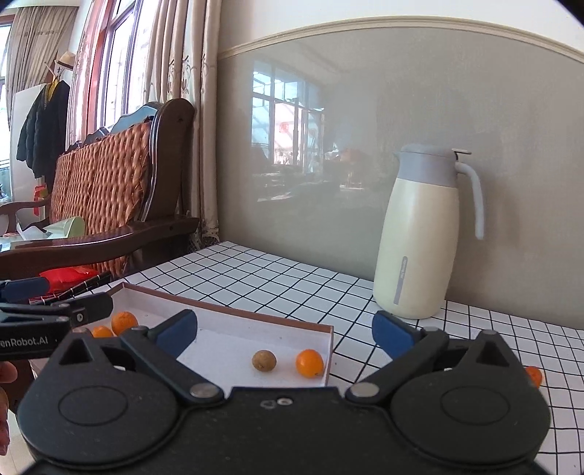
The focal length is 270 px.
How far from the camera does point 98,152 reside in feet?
2.873

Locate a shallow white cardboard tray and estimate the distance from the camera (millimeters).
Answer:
(226, 311), 345 millimeters

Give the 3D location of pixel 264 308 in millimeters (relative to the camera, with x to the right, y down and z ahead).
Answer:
(-34, 96, 435)

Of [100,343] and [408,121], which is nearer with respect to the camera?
[100,343]

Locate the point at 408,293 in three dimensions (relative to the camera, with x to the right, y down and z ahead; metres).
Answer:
(0.190, 0.068, 0.387)

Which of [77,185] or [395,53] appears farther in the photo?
[77,185]

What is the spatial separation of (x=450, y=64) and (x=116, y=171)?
0.929 meters

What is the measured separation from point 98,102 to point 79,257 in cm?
176.3

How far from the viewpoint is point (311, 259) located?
2.119 ft

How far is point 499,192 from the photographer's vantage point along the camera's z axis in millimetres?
380

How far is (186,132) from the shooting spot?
26.57 inches

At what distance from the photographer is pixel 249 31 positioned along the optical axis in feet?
1.947

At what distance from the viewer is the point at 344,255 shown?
0.595 metres

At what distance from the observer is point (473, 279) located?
0.442m

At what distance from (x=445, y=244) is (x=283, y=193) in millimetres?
399

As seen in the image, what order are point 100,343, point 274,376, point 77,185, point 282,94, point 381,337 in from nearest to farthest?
point 100,343, point 381,337, point 274,376, point 282,94, point 77,185

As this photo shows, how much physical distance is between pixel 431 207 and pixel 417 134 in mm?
189

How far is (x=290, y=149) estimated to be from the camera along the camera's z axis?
60.9 centimetres

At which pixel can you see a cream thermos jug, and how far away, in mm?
[420,238], 365 mm

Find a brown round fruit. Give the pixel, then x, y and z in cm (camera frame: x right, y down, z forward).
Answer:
(264, 360), at (-2.4, 12.5, 28.9)
